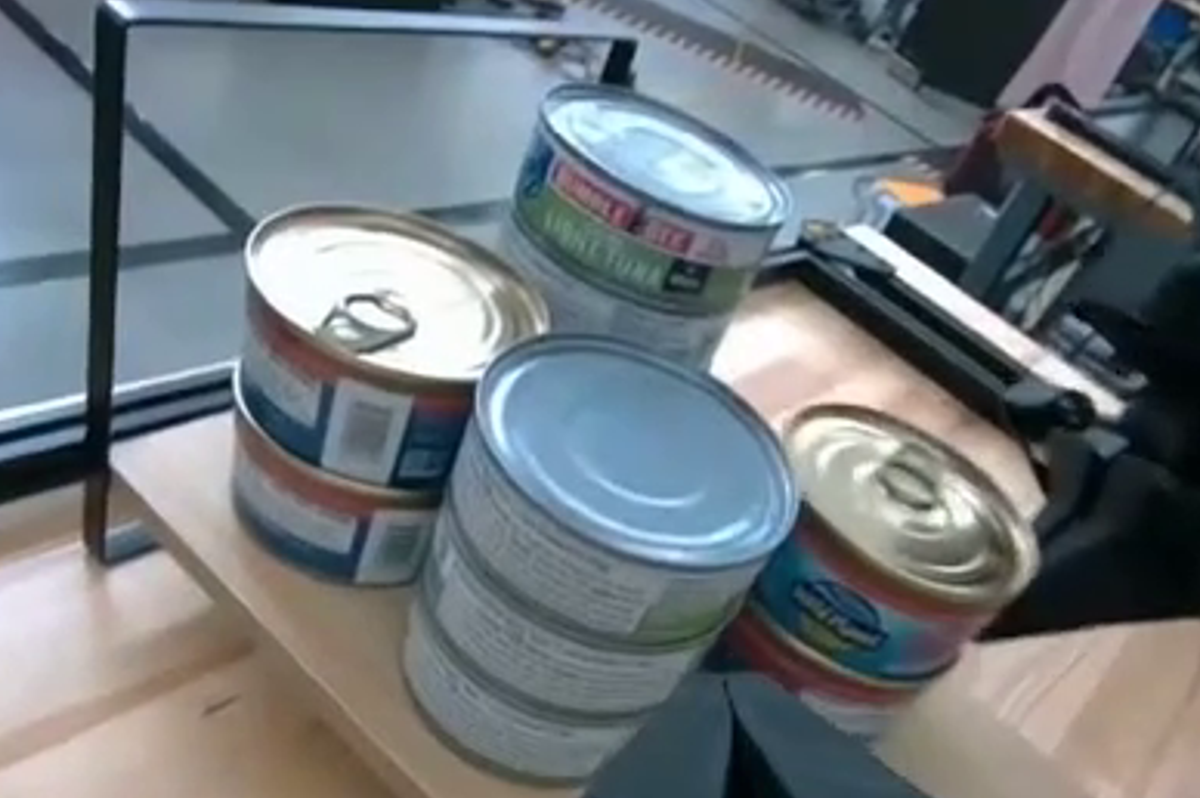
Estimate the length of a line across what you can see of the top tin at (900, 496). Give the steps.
True span ≈ 8.1 cm
Edge pixels: (795, 418), (1020, 587)
Apparent span = sqrt((1020 - 795)^2 + (587 - 418)^2) = 281 px
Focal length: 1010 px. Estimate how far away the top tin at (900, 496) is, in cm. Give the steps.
Depth = focal length * true span / apparent span = 1010 * 8.1 / 281 = 29.1 cm
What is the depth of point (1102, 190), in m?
1.501
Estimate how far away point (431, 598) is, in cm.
26.1
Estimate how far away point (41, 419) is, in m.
0.354
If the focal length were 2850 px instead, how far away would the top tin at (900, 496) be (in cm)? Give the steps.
Depth = focal length * true span / apparent span = 2850 * 8.1 / 281 = 82.2 cm
